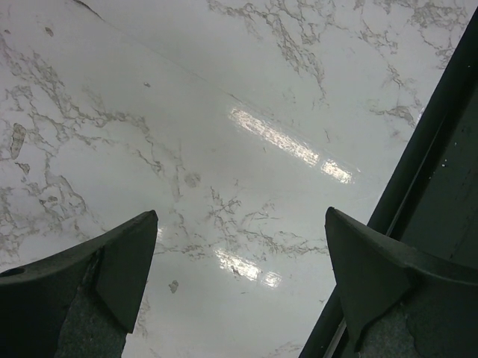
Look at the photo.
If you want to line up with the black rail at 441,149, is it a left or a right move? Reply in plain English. Looks like right.
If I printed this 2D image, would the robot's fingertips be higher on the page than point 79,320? Yes.
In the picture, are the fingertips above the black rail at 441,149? No.
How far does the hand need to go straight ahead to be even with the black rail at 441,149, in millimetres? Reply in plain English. It's 131 mm.
